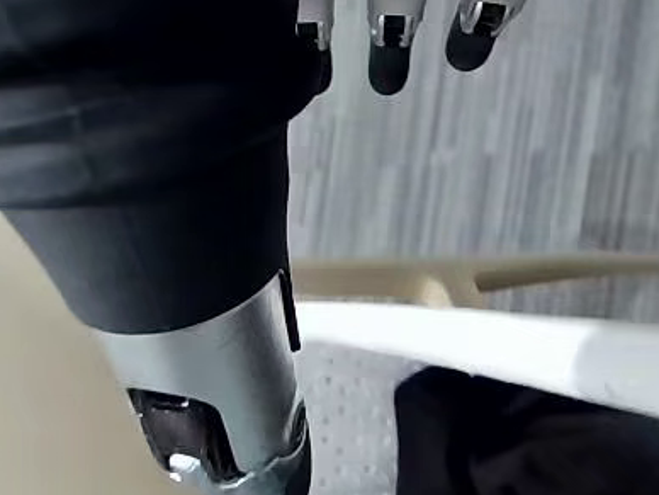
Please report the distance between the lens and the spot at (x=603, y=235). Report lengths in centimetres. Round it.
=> 71 centimetres
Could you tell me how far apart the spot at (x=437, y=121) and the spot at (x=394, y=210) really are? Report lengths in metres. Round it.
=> 0.22 metres
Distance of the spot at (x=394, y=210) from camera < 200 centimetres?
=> yes
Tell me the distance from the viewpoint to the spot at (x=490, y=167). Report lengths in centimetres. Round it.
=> 90 centimetres
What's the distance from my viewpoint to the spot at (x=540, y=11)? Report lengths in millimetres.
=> 805 millimetres
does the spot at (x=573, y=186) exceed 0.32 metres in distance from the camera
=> yes
